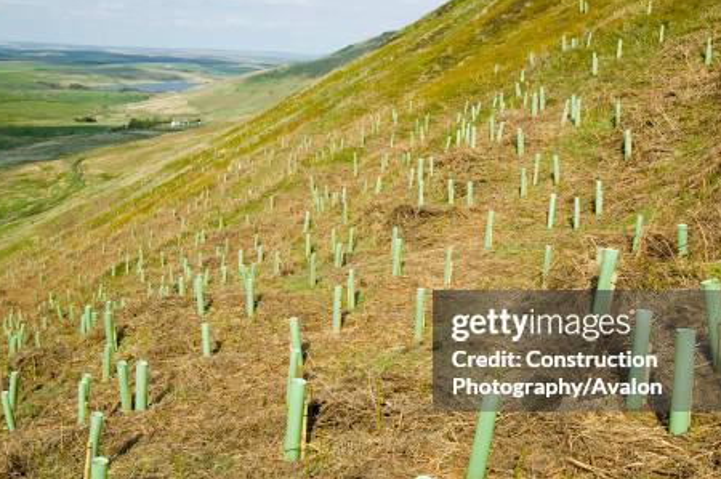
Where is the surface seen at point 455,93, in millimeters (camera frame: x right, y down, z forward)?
(5684, -8721, 37519)

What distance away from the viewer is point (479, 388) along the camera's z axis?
8.32 m

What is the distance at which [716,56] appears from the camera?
19.9 metres

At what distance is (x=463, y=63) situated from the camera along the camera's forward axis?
47603 mm

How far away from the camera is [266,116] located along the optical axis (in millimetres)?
73935

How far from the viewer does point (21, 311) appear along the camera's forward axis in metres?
29.9

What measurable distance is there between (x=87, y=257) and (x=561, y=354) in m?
35.6

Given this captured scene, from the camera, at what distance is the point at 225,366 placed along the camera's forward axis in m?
11.2

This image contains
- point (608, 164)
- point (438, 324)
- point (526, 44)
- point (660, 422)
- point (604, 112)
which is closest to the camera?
point (660, 422)

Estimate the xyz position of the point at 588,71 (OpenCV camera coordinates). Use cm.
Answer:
(961, -709, 2658)

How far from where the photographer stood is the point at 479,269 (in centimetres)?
1277

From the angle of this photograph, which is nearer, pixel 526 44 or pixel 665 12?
pixel 665 12

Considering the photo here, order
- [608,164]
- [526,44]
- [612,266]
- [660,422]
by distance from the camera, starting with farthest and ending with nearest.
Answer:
1. [526,44]
2. [608,164]
3. [612,266]
4. [660,422]

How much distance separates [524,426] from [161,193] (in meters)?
48.0

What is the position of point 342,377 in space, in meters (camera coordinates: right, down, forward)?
(-0.29, 2.10, 9.51)

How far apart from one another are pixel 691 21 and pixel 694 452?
79.3 ft

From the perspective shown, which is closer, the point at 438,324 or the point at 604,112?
the point at 438,324

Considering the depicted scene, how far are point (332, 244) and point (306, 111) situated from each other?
43182 mm

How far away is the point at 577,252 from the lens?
38.7ft

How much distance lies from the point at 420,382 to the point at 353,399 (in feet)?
3.40

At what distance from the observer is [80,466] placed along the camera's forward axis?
833cm

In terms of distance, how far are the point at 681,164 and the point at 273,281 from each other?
10.3m

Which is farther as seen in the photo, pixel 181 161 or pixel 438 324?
pixel 181 161
